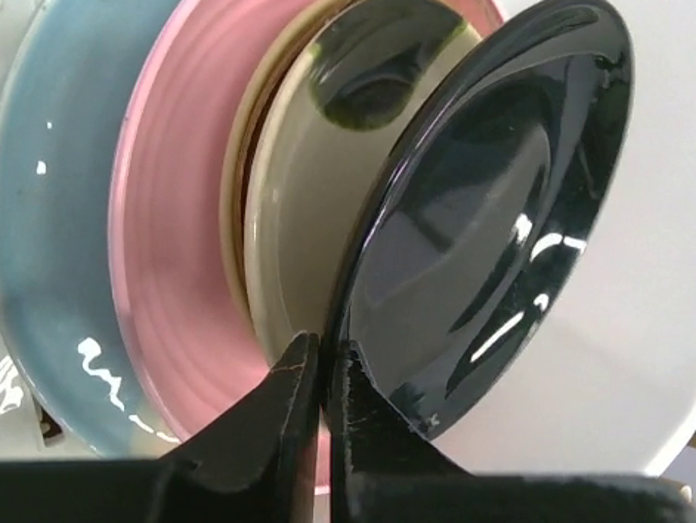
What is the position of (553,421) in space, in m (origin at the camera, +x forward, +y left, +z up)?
(0.271, -0.097, -0.076)

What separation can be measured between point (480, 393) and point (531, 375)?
0.322 ft

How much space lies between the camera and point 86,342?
0.515 ft

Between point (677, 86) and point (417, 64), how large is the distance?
0.466 feet

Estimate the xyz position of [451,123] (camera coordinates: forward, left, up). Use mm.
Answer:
(159, -29, 38)

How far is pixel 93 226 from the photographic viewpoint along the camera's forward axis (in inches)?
5.80

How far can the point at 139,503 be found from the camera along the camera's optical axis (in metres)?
0.032

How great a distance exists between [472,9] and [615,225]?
5.77 inches

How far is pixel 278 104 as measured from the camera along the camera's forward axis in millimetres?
146

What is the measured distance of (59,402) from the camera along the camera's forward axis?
0.528ft

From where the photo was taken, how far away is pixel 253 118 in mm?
155

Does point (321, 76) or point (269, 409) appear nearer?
point (269, 409)

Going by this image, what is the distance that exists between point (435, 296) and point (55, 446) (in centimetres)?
15.2

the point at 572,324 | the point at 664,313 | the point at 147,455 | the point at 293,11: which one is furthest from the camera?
the point at 572,324

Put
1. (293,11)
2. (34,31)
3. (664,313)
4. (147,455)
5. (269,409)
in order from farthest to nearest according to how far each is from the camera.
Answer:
1. (664,313)
2. (147,455)
3. (293,11)
4. (34,31)
5. (269,409)

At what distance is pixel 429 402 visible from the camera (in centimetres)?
20.3

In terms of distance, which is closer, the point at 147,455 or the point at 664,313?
the point at 147,455

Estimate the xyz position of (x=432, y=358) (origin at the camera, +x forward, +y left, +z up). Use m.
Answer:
(0.201, -0.029, -0.034)

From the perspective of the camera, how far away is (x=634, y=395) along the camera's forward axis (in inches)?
11.13

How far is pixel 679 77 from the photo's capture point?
25.4 cm

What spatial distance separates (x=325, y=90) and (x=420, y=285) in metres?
0.067
